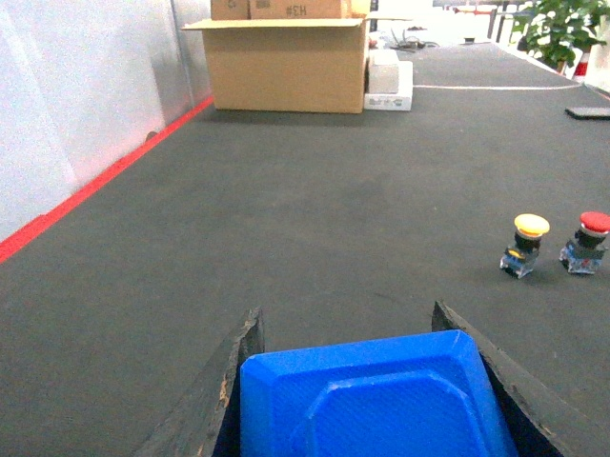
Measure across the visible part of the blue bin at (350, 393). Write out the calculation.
Actual size: about 4.5 cm
Endpoints: (241, 393), (493, 393)
Apparent size = 493 - 241 = 252 px
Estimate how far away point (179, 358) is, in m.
0.419
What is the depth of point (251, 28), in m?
0.981
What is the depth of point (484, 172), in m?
0.790
